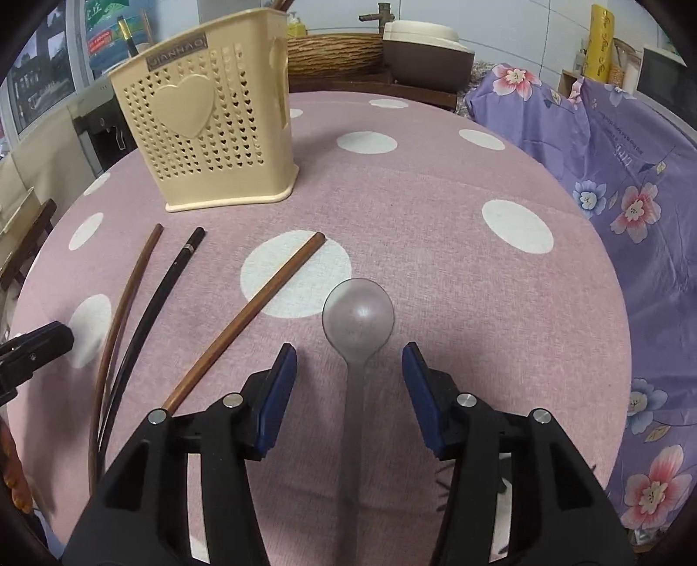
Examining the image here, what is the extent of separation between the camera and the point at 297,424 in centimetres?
10.9

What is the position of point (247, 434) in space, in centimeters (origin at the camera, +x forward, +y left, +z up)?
(6.5, 3.0, -4.5)

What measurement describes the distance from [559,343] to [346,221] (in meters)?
0.170

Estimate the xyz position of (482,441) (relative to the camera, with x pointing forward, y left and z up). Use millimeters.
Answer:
(56, -36, -44)

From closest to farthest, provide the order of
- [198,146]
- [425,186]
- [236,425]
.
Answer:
[236,425] < [198,146] < [425,186]

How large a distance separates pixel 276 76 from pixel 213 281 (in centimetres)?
14.7

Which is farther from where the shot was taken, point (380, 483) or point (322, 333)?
point (322, 333)

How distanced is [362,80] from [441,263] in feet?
2.123

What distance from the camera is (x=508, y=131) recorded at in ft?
1.578

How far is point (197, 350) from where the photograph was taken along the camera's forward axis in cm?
13.0

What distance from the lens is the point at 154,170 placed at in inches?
6.95

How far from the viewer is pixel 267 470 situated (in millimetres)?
94

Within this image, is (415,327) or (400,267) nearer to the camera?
(415,327)

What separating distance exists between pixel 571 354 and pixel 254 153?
25.9cm

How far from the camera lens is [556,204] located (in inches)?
8.56

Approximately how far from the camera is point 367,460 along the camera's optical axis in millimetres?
98

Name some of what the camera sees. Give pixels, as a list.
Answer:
- purple floral cloth (610, 174)
- clear plastic spoon (358, 318)

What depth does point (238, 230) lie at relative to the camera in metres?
0.191
